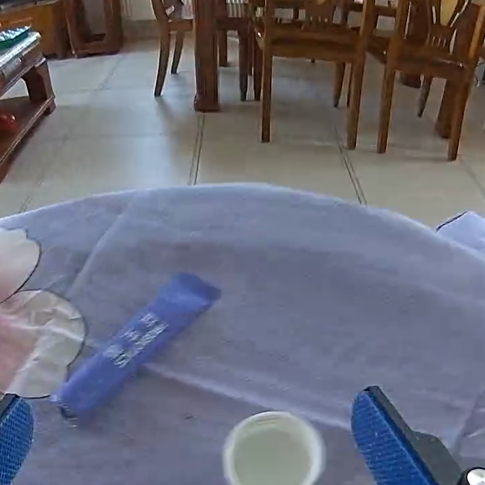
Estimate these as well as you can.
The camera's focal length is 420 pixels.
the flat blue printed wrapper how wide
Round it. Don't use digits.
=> Two centimetres
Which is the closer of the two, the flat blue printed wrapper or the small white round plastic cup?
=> The small white round plastic cup
